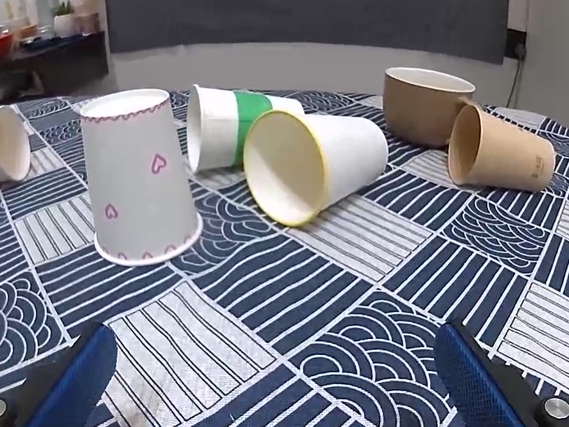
At full length, the yellow-rimmed white cup @ (308, 162) measures close to 4 in.
Between the brown cup @ (422, 101) and the tan kraft cup @ (490, 150), the object deeper in the scene is the brown cup.
The distance from the camera to the yellow-rimmed white cup @ (308, 162) comes out to 10 in.
Measured across, the yellow-rimmed white cup @ (308, 162) comes to 3 in.
